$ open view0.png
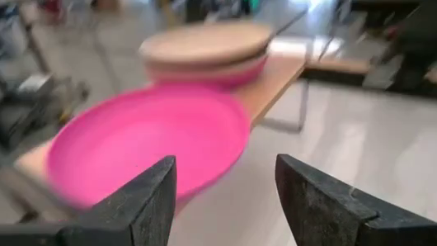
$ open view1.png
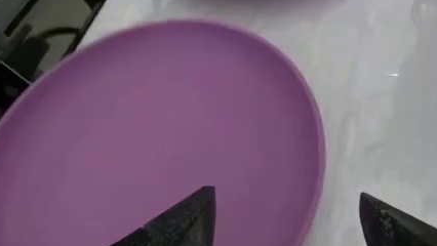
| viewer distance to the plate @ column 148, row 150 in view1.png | 0.216 metres |
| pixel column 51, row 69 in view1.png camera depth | 0.242 metres |
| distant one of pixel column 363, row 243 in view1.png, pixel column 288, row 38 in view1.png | pixel column 288, row 38 in view1.png |
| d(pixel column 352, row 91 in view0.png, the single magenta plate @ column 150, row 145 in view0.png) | 0.529 metres |
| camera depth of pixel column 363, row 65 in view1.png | 0.203 metres |
